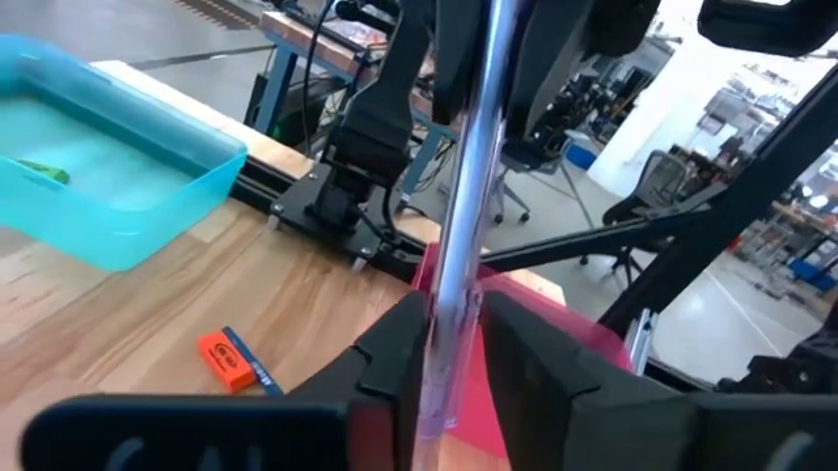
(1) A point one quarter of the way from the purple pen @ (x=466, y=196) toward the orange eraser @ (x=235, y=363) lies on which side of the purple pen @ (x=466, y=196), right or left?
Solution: Left
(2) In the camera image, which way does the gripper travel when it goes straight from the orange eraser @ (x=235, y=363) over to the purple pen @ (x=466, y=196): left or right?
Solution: Right
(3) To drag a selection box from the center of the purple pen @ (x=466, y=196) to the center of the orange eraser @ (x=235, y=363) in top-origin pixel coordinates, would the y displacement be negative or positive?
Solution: Positive
